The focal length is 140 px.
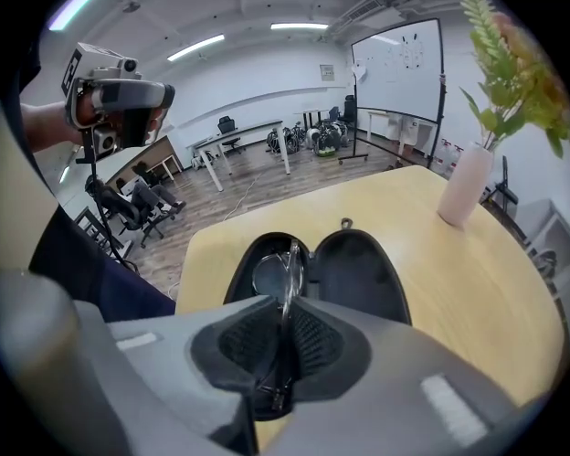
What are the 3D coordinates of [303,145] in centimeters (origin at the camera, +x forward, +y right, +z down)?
(301.2, 44.8, -198.2)

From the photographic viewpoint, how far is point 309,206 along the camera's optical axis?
0.807 ft

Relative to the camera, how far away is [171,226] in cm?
176.0

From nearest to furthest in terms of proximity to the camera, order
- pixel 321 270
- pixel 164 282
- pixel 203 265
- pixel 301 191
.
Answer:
pixel 321 270, pixel 203 265, pixel 164 282, pixel 301 191

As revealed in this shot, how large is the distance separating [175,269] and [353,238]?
1.66m

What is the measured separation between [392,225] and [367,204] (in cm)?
5.9

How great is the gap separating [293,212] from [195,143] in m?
5.23

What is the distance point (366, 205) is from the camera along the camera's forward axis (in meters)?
0.22

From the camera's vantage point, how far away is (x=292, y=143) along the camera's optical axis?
2.67m

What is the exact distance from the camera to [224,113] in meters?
3.29

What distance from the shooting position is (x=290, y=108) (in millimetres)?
3485

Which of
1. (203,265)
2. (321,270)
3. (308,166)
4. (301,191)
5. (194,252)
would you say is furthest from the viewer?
(308,166)

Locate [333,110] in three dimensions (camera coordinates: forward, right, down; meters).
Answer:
(3.420, 1.530, -3.722)

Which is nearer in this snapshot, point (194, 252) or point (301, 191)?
point (194, 252)

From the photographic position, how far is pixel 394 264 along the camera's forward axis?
0.14m

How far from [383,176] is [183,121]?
17.953 ft

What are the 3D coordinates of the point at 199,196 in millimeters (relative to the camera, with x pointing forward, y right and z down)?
(2234, -1548, -583)

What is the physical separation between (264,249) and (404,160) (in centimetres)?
316.2

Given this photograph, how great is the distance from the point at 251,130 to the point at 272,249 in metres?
1.90

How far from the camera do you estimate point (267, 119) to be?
11.867ft

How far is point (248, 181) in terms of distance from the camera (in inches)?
86.42

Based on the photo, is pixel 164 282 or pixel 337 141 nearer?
pixel 164 282

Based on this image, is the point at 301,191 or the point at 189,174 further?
the point at 189,174
